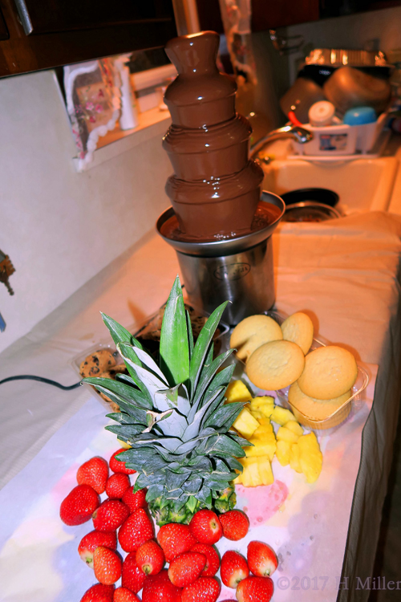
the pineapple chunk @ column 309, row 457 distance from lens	371 mm.
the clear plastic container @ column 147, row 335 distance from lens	463 mm.
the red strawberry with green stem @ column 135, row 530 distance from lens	344 mm.
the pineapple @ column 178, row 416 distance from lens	315 mm.
